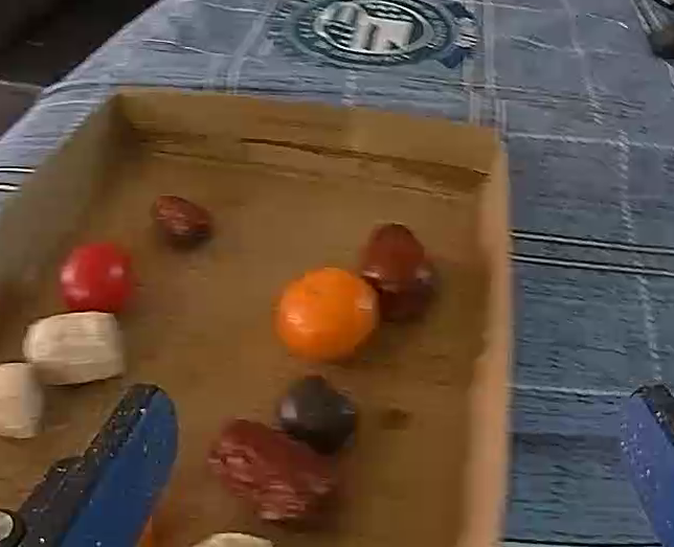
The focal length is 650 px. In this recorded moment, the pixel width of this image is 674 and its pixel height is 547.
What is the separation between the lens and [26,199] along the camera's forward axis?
264mm

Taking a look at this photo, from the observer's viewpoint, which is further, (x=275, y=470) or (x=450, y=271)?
(x=450, y=271)

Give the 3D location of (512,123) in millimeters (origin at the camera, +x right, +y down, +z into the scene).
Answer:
(98, -84, 346)

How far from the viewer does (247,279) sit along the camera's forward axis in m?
0.272

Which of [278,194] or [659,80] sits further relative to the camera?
[659,80]

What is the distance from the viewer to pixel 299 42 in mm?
431

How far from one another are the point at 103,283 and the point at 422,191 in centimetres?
15.9

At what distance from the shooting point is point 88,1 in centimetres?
130.0

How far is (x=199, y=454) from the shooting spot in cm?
21.4

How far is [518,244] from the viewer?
298 millimetres

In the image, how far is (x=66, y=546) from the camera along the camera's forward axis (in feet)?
0.250

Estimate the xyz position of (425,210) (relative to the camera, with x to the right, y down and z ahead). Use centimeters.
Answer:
(4.2, -3.0, 30.5)

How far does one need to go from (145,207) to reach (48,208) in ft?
0.160

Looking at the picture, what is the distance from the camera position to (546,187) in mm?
327

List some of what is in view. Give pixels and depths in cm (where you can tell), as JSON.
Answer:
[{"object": "dark fruit", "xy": [315, 413], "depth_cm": 20.8}, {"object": "round emblem", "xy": [379, 26], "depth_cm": 44.9}, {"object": "red tomato", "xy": [97, 275], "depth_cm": 24.1}, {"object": "blue plaid cloth", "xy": [664, 192], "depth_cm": 31.8}, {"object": "cardboard tray", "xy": [486, 346]}]

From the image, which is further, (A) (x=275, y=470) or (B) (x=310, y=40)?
(B) (x=310, y=40)

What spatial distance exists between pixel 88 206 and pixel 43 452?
0.444 ft

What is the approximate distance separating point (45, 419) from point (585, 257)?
9.71 inches
